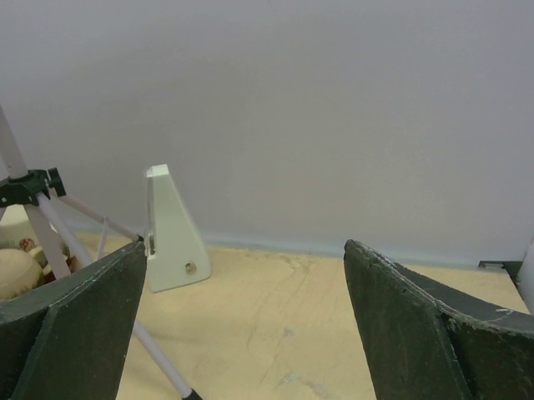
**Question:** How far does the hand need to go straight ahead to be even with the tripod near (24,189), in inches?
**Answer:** Still 7.8 inches.

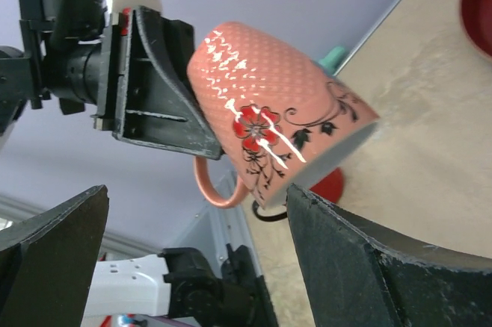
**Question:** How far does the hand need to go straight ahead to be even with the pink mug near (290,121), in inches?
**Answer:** Still 1.4 inches.

